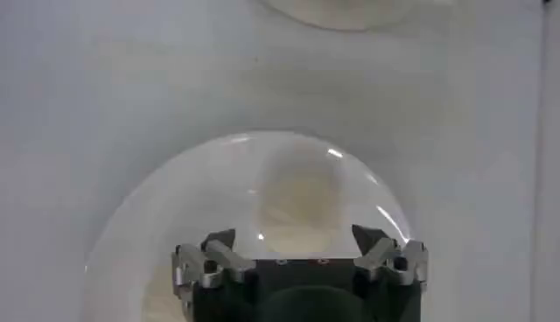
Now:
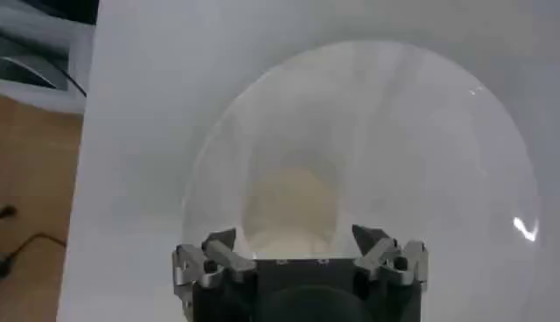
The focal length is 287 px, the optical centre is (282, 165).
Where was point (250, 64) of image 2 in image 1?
[147, 157]
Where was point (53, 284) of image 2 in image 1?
out of view
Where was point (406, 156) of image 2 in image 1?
[297, 224]
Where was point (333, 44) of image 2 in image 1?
[222, 133]
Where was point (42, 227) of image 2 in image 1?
out of view
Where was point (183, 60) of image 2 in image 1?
[80, 160]
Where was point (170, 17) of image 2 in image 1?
[65, 120]
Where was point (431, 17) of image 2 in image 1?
[310, 101]
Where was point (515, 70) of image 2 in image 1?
[386, 139]
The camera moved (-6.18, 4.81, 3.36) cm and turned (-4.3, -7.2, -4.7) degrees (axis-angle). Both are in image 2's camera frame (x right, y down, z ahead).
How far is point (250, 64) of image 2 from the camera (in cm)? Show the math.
In image 1: (147, 157)
Lens distortion: small
Without the rotation = (147, 157) rotated by (4.3, 7.2, 4.7) degrees = (190, 127)
Shift in y = 127 - 64 = 63 px
Pixels from centre = 127 - 165 = -38 px
Depth = (focal length * move down - pixels from centre * move ahead) / shift = (287 * 4.81 - (-38) * 3.36) / 63 = (1380.47 - (-127.68)) / 63 = 1508.15 / 63 = 23.9 cm
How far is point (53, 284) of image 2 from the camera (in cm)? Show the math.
In image 1: out of view, so can't triangulate
Estimated depth ~ 87.2 cm
